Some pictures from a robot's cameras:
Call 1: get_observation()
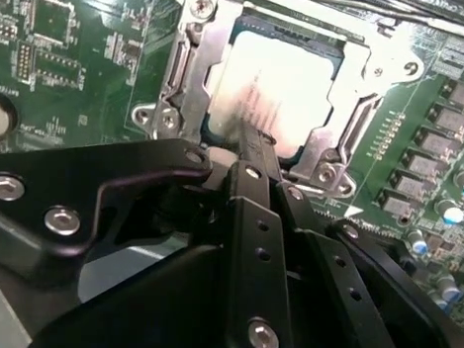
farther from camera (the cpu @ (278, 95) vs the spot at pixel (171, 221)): the cpu @ (278, 95)
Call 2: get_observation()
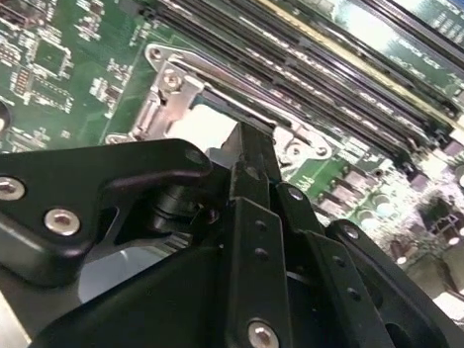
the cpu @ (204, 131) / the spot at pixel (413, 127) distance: 10.0 centimetres
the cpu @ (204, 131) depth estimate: 19.5 centimetres
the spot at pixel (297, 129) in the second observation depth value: 19.4 centimetres
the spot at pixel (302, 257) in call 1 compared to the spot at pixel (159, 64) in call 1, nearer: the spot at pixel (302, 257) in call 1
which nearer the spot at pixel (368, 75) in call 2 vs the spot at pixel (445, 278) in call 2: the spot at pixel (368, 75) in call 2
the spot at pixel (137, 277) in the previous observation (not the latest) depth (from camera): 7.3 centimetres
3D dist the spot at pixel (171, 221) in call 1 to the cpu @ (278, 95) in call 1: 7.2 centimetres
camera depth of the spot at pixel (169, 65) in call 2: 18.2 centimetres
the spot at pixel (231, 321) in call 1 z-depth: 6.3 centimetres
